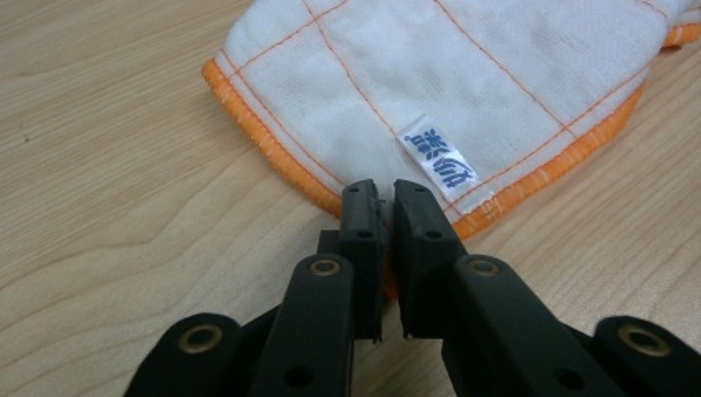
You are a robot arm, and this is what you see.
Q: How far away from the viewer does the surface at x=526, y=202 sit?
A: ~11.7 cm
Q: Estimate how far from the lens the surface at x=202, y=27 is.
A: ~16.6 cm
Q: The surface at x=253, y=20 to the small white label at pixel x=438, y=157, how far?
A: ~8.2 cm
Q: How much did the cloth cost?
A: Can't tell from the photo.
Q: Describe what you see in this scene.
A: A black two-fingered gripper reaches in from the bottom of the picture, with its fingertips at the corner of a white cloth. The cloth has orange edging, thin orange stitched lines and a small tag with blue characters. It lies on a light surface with a wood grain pattern.
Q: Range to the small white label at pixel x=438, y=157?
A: ~10.4 cm
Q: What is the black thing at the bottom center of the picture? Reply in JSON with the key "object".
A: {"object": "robot gripper"}
